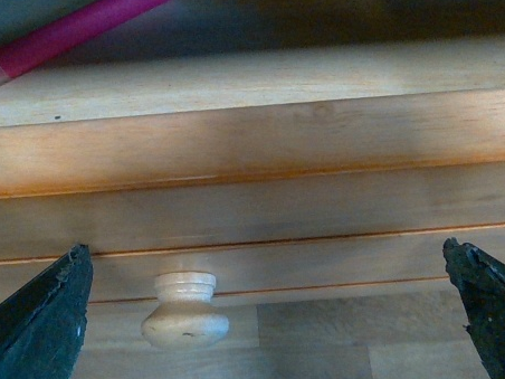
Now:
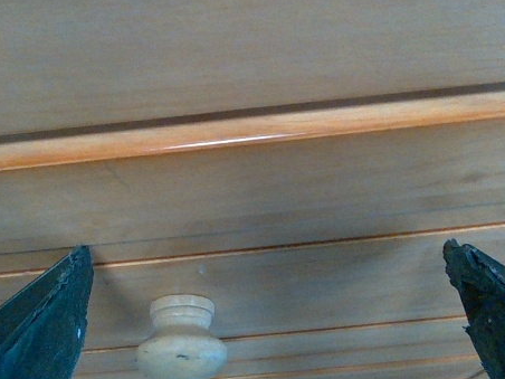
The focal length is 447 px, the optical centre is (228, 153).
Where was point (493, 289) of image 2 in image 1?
on the gripper
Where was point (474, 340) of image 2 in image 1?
on the gripper
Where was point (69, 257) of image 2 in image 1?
on the gripper
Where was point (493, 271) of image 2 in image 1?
on the gripper
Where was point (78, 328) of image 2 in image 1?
on the gripper
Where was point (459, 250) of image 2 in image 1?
on the gripper
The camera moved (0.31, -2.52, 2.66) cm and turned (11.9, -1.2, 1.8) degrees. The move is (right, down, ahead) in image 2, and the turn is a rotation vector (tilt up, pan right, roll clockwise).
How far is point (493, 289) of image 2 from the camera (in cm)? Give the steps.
Match in image 1: it moves with the camera, so can't triangulate
Depth ≈ 8.4 cm
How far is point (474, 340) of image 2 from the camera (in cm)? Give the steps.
Match in image 1: it moves with the camera, so can't triangulate
Depth ≈ 9.1 cm
